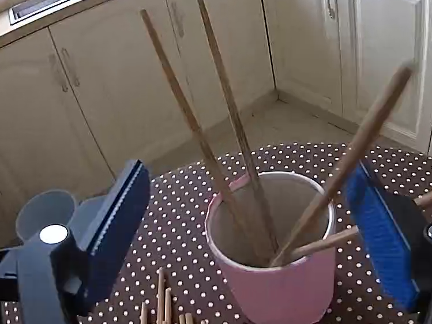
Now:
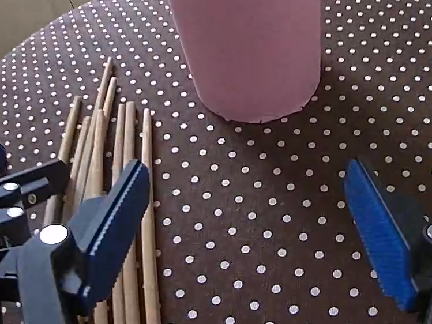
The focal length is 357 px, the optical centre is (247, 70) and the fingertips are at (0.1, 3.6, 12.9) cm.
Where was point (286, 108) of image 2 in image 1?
[309, 320]
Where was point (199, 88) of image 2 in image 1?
[241, 303]
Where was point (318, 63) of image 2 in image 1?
[332, 279]
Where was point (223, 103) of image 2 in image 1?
[263, 322]
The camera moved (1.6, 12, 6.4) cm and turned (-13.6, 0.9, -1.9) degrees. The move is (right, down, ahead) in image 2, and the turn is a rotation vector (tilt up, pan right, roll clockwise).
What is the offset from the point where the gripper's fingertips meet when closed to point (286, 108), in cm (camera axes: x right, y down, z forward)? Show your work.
In image 1: (309, 320)
Lens distortion: too large to triangulate
Depth by eye ≈ 20.1 cm
Right of the camera = (x - centre x) × depth / focal length = (286 - 247) × 20.1 / 357 = 2.2 cm
Down from the camera = (y - centre y) × depth / focal length = (108 - 70) × 20.1 / 357 = 2.1 cm
From the fingertips = (right, down, depth) - fingertips = (2.2, 2.1, 20.1) - (0.1, 3.6, 12.9) = (2.1, -1.5, 7.2) cm
Between the fingers? no
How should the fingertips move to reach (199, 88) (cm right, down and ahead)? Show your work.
In image 1: (241, 303)
Lens distortion: too large to triangulate
Depth by eye ≈ 21.5 cm
Right of the camera = (x - centre x) × depth / focal length = (199 - 247) × 21.5 / 357 = -2.9 cm
Down from the camera = (y - centre y) × depth / focal length = (88 - 70) × 21.5 / 357 = 1.1 cm
From the fingertips = (right, down, depth) - fingertips = (-2.9, 1.1, 21.5) - (0.1, 3.6, 12.9) = (-3.0, -2.5, 8.6) cm
Between the fingers? no
